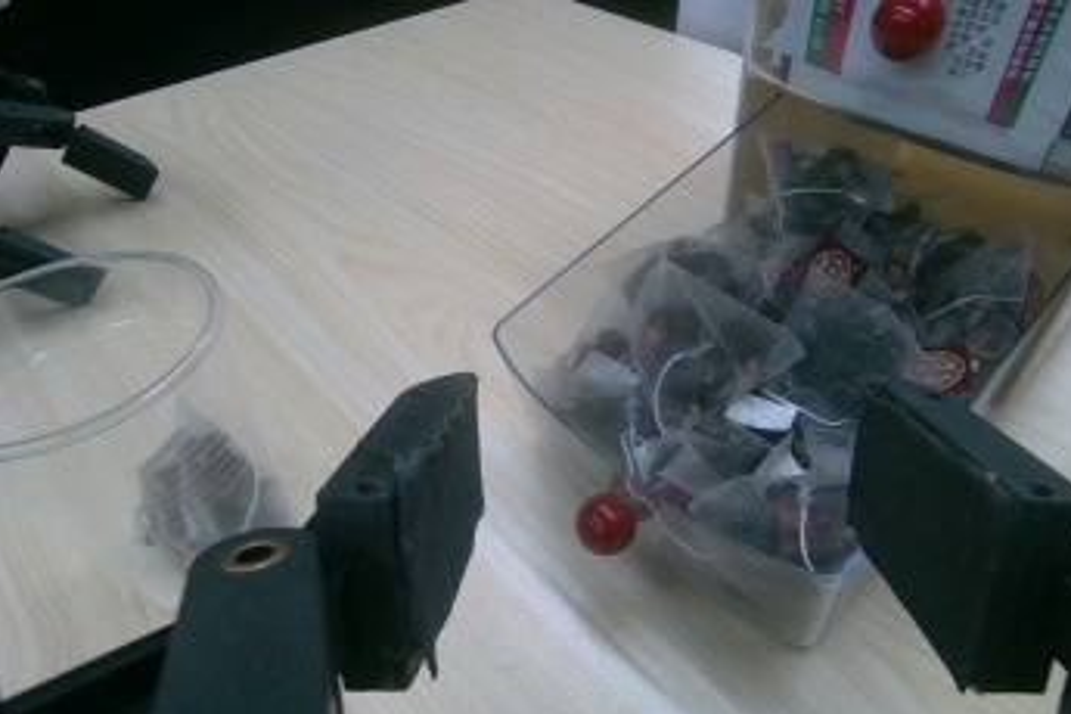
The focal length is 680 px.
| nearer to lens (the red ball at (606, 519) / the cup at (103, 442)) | the cup |
